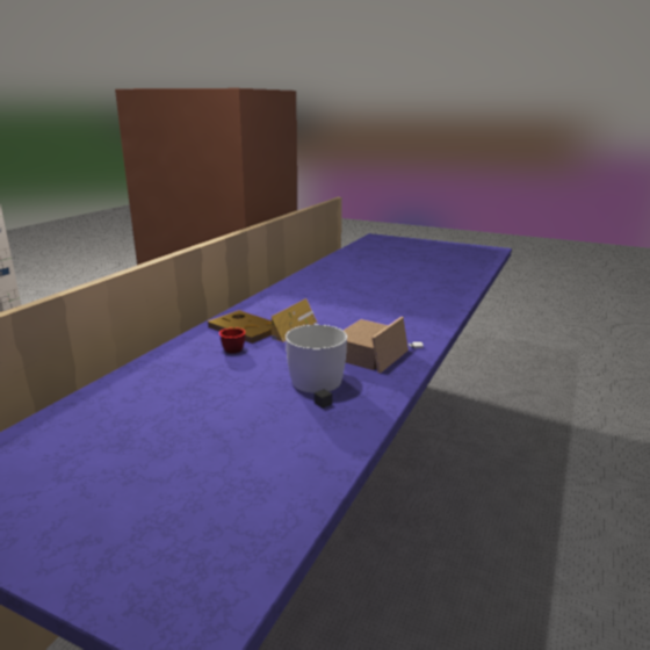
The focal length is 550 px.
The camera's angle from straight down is 68 deg.
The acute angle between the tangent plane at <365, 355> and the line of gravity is 0 deg.
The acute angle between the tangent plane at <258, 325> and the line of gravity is 87 deg.
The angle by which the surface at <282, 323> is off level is 61 deg.
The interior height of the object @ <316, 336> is 3.6 inches.
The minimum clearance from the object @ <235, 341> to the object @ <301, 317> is 2.8 inches.
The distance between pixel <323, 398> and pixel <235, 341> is 11.3 inches.
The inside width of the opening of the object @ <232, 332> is 1.9 inches.
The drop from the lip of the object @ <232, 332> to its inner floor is 1.3 inches.
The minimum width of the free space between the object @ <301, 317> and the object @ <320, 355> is 5.9 inches.
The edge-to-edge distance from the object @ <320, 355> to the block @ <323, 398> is 0.9 inches.
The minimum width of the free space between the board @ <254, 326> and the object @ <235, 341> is 0.9 inches.
